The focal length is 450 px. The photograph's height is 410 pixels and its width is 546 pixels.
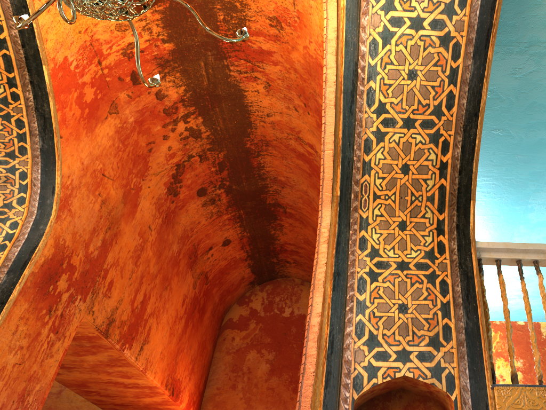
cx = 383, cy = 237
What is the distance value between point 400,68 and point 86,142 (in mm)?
2638

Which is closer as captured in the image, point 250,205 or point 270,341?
point 250,205

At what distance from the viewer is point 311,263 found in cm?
760

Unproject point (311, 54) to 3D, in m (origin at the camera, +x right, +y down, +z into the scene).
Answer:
(-0.68, -1.68, 4.18)

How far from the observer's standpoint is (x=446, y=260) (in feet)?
11.3

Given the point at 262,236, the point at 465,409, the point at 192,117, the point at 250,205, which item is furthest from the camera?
the point at 262,236

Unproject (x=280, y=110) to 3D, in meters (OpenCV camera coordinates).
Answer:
(-1.18, -1.43, 5.12)

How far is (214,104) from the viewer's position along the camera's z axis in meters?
4.99

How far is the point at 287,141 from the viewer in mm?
5480

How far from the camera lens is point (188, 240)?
19.5ft

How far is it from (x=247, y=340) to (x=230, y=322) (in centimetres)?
47

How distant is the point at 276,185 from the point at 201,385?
3.26 metres

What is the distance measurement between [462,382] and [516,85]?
101 inches

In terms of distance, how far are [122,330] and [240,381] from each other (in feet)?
9.87

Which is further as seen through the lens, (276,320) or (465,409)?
(276,320)

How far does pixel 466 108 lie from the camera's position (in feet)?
11.3

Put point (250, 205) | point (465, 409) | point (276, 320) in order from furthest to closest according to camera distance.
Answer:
1. point (276, 320)
2. point (250, 205)
3. point (465, 409)

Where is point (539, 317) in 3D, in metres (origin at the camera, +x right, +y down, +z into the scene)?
(2.70, 1.36, 7.75)

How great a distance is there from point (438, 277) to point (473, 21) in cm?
183

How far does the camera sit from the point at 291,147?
5.53 m

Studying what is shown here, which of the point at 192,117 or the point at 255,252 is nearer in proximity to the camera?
the point at 192,117

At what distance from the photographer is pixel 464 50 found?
329 cm

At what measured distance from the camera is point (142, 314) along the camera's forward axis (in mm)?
4858
